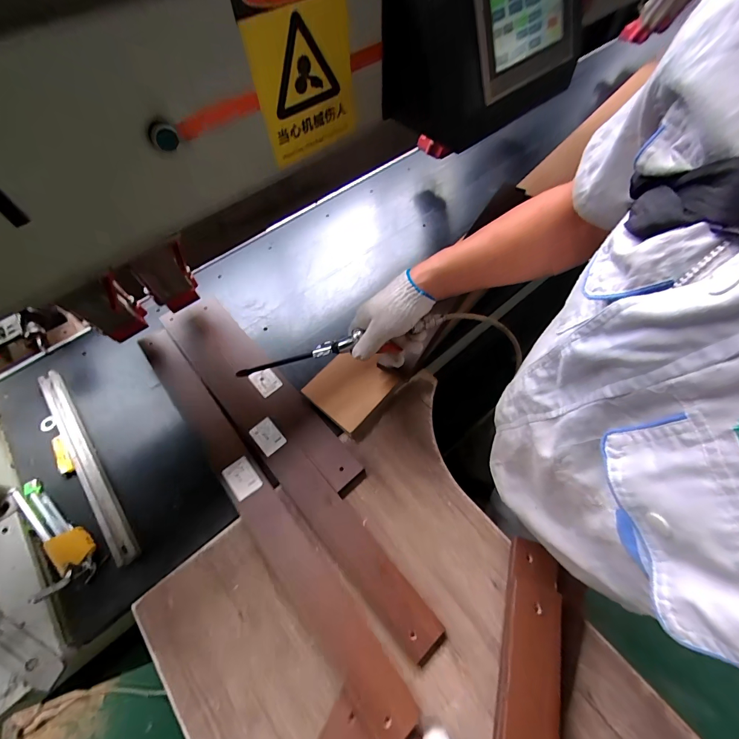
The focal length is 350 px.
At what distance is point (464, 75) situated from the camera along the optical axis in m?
0.46

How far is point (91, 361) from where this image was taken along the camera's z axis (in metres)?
0.71

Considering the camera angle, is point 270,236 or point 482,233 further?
point 270,236

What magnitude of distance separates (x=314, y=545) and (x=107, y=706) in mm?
1131

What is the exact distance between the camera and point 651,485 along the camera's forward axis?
20.8cm

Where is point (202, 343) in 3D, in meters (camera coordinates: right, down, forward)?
(-0.336, -0.053, 0.698)

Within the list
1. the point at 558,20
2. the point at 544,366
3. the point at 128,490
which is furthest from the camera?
the point at 128,490

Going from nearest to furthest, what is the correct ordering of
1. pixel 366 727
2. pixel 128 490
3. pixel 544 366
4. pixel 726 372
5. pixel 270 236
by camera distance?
1. pixel 726 372
2. pixel 544 366
3. pixel 366 727
4. pixel 128 490
5. pixel 270 236

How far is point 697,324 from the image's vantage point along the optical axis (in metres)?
0.18

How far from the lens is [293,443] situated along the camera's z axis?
23.35 inches

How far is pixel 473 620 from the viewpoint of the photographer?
0.48m

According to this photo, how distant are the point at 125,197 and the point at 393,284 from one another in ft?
1.18

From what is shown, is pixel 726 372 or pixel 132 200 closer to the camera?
pixel 726 372

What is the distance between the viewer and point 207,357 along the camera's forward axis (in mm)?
679

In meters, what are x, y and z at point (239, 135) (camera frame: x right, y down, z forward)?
(-0.159, -0.286, 0.425)

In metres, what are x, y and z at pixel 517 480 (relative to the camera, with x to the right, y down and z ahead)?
(0.191, 0.143, 0.449)

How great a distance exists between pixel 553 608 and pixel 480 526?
5.08 inches

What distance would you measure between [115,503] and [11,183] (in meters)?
0.46

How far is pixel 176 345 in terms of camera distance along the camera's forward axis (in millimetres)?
694

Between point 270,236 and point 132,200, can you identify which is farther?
point 270,236

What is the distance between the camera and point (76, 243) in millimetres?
460

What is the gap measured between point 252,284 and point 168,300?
17.7 cm

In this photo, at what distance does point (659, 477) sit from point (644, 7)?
5.100ft
